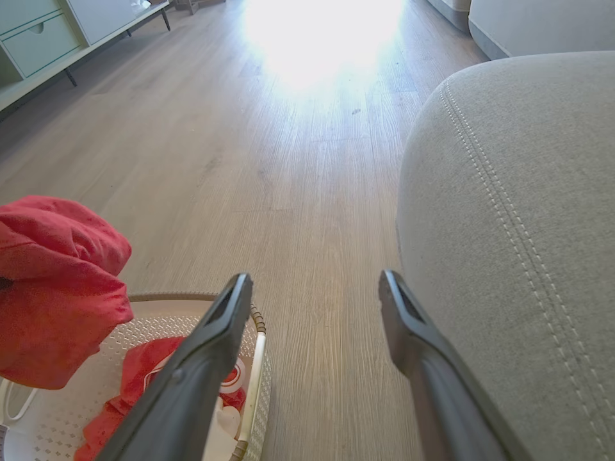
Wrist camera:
Query: What's the camera depth reading for the spot at pixel (x=492, y=162)? Answer in a sentence.
Result: From the look of it, the spot at pixel (x=492, y=162) is 25.1 centimeters from the camera.
Query: How far is the spot at pixel (x=338, y=202) from where the picture was taken? Answer in a sentence.
Result: The picture puts the spot at pixel (x=338, y=202) at a depth of 73.7 centimeters.
Query: Find the difference in distance from the camera, the spot at pixel (x=86, y=120) versus the spot at pixel (x=286, y=168). Answer in a sentence.
Result: Taking the spot at pixel (x=286, y=168) as the reference, the spot at pixel (x=86, y=120) is farther away by 42.0 centimeters.
Query: Which is the more distant of the spot at pixel (x=496, y=136) and the spot at pixel (x=217, y=108)? Answer in a sentence.
Result: In this photo, of the spot at pixel (x=496, y=136) and the spot at pixel (x=217, y=108), the more distant one is the spot at pixel (x=217, y=108).
Query: What is the distance between the camera and the spot at pixel (x=509, y=113)? Answer in a sentence.
Result: The camera's distance to the spot at pixel (x=509, y=113) comes out to 26.9 centimeters.
